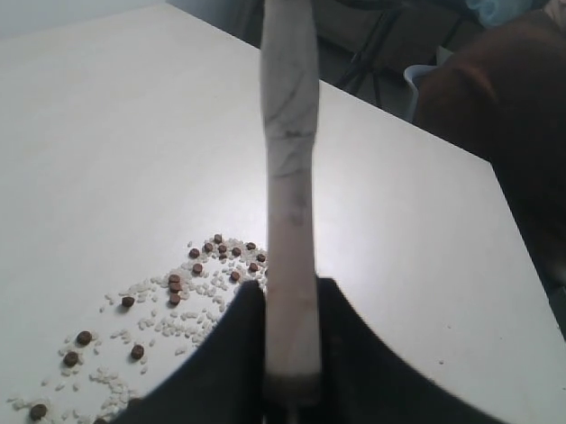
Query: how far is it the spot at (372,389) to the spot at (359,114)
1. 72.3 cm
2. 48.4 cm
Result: 1
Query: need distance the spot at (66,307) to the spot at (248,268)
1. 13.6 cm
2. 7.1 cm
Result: 1
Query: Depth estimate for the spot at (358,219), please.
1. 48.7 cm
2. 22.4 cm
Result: 1
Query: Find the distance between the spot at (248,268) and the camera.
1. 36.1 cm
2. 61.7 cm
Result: 1
